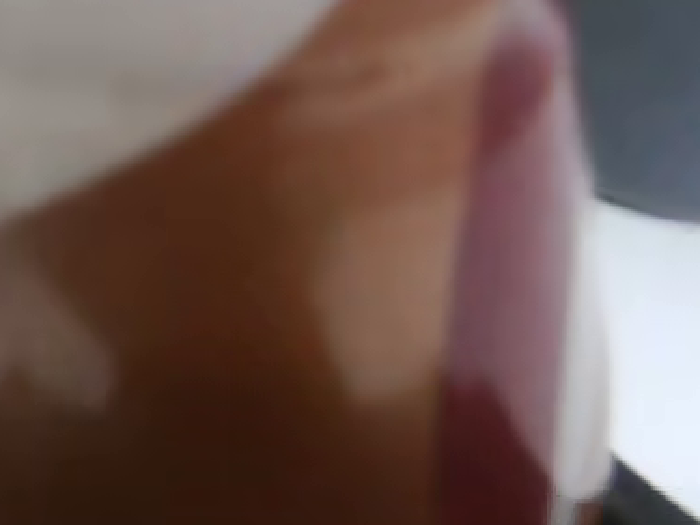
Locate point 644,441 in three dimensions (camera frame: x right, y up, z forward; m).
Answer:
(0.047, -0.029, 0.150)

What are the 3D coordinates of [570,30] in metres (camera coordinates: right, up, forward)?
(0.042, 0.044, 0.181)

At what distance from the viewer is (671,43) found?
167mm

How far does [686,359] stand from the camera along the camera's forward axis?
0.16 meters

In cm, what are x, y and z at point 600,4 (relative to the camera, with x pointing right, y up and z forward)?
(4.5, 4.7, 17.3)

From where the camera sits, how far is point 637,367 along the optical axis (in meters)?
0.16

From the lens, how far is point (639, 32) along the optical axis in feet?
0.56

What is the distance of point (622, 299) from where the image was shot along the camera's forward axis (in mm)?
174

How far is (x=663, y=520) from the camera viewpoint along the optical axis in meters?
0.09

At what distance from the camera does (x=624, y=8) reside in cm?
16.9

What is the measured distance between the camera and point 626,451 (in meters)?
0.15

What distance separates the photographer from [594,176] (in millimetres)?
193
